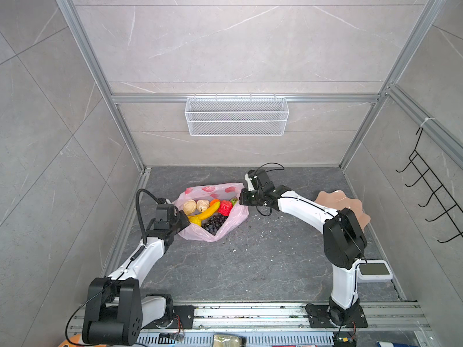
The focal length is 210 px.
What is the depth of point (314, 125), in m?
1.067
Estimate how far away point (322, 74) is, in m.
0.880
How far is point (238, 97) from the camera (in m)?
0.910
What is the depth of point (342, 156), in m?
1.224
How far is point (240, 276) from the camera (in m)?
0.844
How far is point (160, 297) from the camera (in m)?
0.638
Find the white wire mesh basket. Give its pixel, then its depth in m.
(215, 121), 0.952 m
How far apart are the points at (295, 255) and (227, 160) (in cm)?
63.4
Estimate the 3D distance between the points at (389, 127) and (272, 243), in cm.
72.3
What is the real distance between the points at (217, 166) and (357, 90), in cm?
77.1
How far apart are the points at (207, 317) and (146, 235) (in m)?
0.393
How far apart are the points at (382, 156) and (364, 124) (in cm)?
18.6
